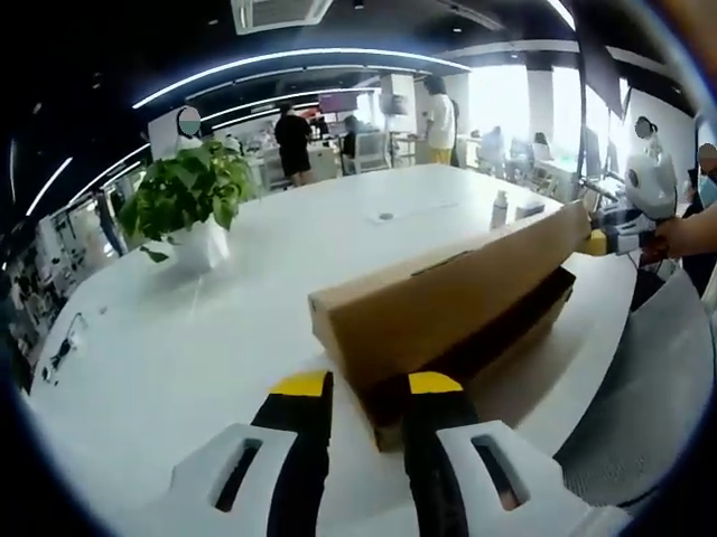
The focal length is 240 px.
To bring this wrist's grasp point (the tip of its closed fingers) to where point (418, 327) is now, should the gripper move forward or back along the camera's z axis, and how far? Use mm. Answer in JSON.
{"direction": "back", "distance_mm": 21}

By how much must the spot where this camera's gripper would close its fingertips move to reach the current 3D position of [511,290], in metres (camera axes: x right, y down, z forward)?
(0.093, -0.035, 0.004)

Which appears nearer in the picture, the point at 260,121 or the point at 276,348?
the point at 276,348

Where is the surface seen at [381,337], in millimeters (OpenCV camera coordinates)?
(6, 30, 98)

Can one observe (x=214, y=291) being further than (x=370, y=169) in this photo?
No

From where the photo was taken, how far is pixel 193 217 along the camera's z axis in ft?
1.266

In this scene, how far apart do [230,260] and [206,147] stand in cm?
27.8

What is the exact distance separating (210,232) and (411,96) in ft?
20.008

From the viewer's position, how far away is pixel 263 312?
35.2cm

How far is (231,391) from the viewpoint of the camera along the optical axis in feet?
0.756

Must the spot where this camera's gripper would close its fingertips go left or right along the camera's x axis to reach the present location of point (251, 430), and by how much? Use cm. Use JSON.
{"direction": "left", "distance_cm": 3.3}

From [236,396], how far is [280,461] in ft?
0.815

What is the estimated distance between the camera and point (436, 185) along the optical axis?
0.857 metres

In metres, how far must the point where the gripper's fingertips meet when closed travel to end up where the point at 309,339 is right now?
0.199

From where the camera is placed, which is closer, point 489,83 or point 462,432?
point 462,432

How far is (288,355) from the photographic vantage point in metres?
0.281

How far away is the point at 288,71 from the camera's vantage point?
3.426 metres

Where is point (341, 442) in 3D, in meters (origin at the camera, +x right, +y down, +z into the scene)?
(-0.025, 0.173, 0.184)

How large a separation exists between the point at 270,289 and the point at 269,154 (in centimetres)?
282.9

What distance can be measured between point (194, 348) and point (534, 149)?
393.5 cm

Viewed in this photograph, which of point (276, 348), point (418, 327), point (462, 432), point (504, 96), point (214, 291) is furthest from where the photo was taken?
point (504, 96)

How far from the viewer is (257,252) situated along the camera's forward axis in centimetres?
53.0

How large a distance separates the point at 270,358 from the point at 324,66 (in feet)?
18.483

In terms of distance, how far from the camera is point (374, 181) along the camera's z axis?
95.3cm

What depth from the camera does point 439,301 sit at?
0.106 metres

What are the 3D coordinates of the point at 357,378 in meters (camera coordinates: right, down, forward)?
(-0.004, 0.050, 0.097)

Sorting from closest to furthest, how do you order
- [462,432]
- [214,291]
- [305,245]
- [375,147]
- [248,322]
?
[462,432], [248,322], [214,291], [305,245], [375,147]
